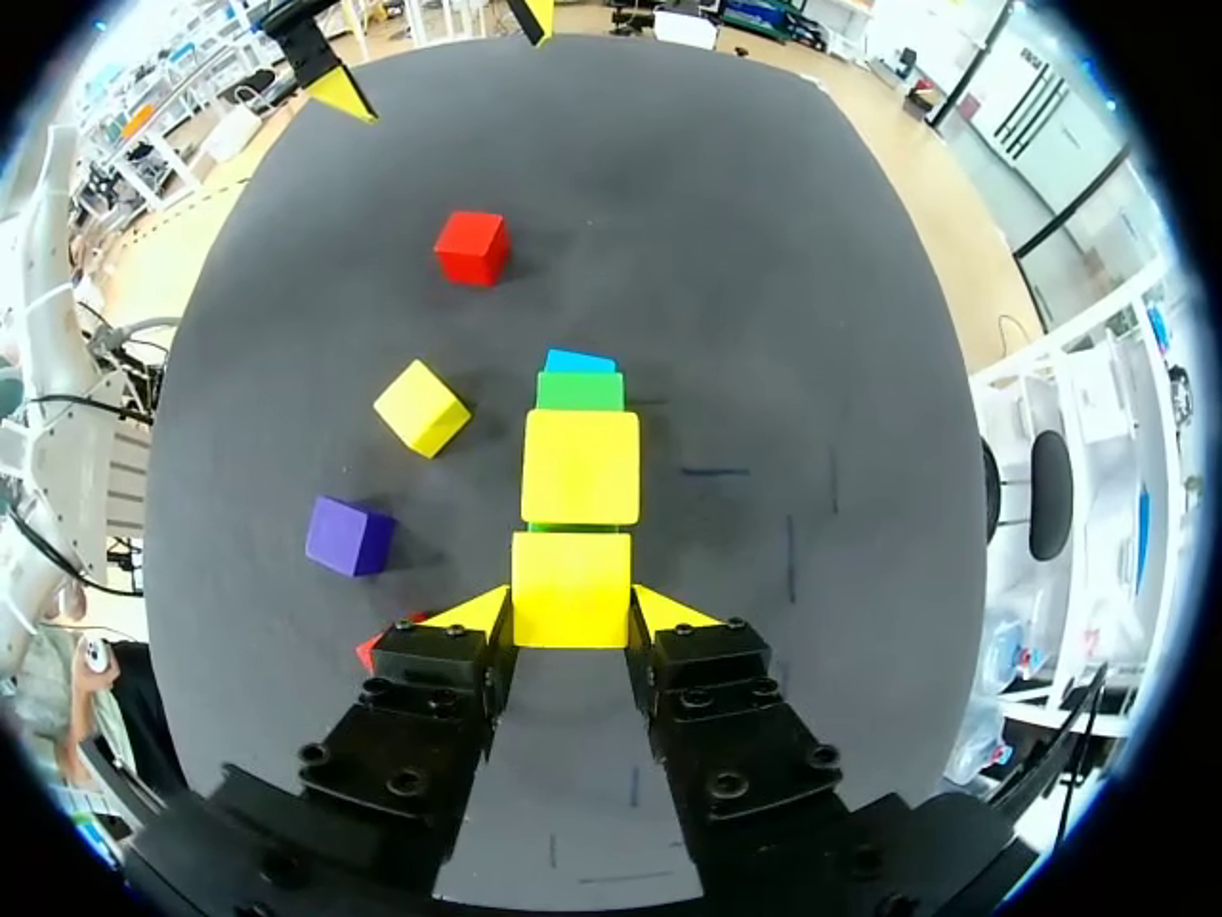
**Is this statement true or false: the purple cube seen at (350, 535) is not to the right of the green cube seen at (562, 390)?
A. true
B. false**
A. true

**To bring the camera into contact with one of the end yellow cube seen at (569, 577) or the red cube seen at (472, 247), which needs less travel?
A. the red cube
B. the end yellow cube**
B. the end yellow cube

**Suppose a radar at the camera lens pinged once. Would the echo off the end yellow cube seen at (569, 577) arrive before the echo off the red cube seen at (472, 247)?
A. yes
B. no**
A. yes

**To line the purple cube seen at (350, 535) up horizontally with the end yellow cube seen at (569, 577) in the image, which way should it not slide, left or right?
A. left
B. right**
A. left

